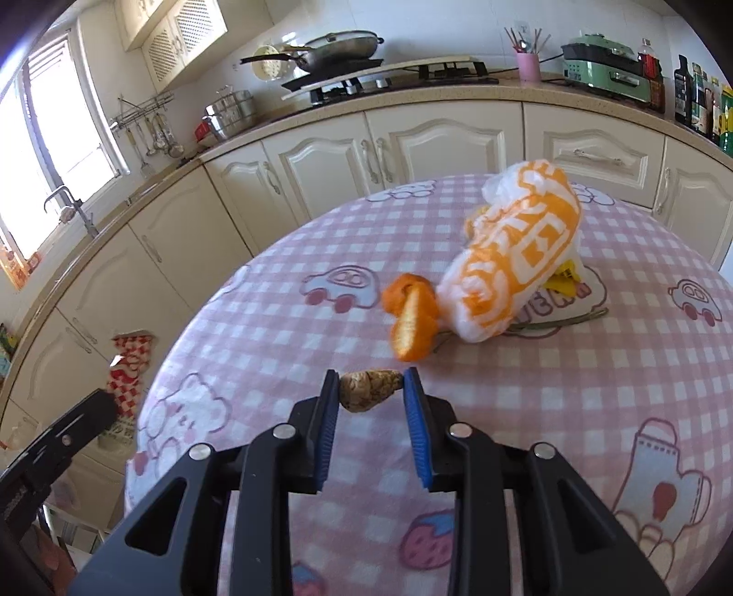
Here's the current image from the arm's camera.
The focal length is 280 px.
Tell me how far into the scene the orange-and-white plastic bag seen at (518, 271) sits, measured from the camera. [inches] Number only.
4
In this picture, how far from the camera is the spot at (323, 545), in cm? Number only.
9
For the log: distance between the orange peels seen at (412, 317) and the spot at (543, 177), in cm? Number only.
11
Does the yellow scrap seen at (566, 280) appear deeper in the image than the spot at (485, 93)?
no
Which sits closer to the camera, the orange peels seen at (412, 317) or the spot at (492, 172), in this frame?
orange peels seen at (412, 317)
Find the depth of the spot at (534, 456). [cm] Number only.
6
